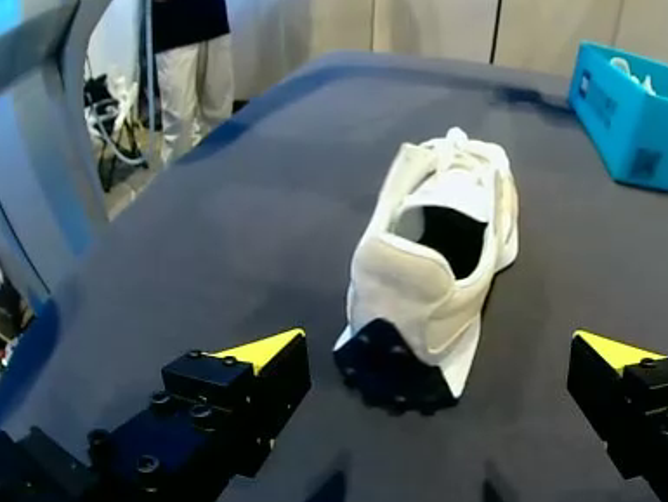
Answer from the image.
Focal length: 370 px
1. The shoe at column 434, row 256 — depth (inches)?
7
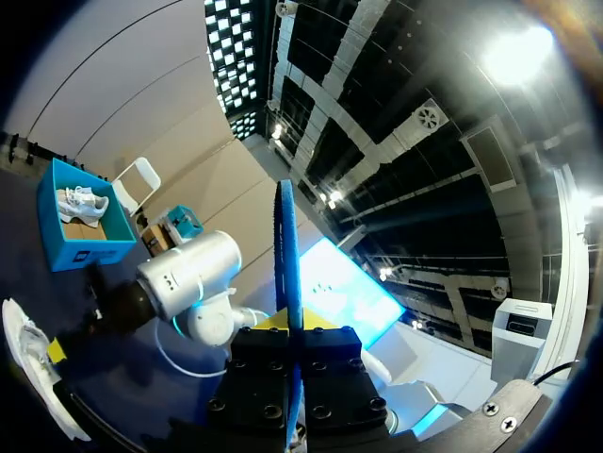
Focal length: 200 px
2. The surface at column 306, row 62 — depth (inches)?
155
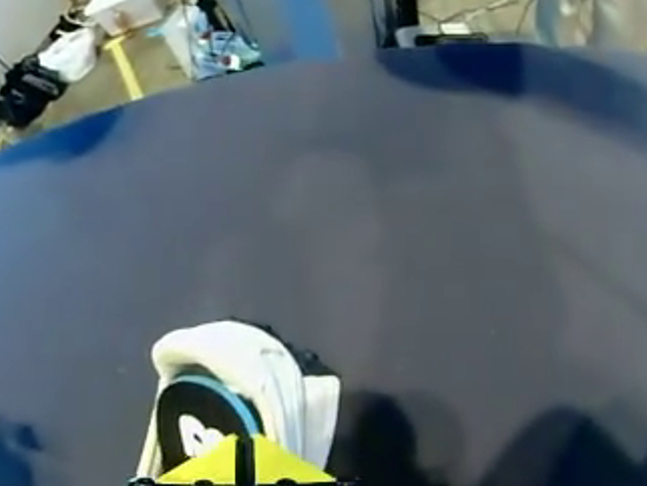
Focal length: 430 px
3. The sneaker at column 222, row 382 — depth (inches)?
6
